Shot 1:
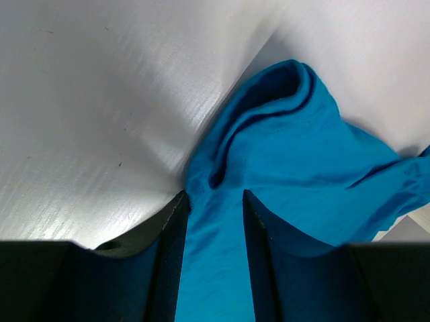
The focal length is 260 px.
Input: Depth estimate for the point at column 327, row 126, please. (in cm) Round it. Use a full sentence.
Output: The camera sees the point at column 327, row 126 at a depth of 16 cm.
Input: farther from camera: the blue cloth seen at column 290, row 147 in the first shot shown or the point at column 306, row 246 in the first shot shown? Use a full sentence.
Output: Of the blue cloth seen at column 290, row 147 in the first shot shown and the point at column 306, row 246 in the first shot shown, the more remote from the camera is the blue cloth seen at column 290, row 147 in the first shot shown.
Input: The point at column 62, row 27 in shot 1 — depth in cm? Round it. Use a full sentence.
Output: In camera coordinates, the point at column 62, row 27 in shot 1 has a depth of 8 cm.
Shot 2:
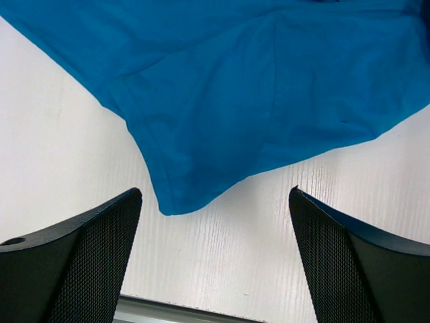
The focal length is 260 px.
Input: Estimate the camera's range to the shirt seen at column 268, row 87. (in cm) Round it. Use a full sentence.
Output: The shirt seen at column 268, row 87 has a depth from the camera of 26 cm.
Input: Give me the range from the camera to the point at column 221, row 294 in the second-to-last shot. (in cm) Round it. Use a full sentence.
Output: The range from the camera to the point at column 221, row 294 in the second-to-last shot is 30 cm.
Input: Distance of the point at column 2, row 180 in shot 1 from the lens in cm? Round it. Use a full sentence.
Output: The point at column 2, row 180 in shot 1 is at a depth of 10 cm.
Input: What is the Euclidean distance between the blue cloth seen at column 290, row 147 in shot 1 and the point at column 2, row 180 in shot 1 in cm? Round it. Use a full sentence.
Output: The segment joining the blue cloth seen at column 290, row 147 in shot 1 and the point at column 2, row 180 in shot 1 has a length of 15 cm.
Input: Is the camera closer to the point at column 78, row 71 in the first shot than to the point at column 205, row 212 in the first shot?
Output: yep
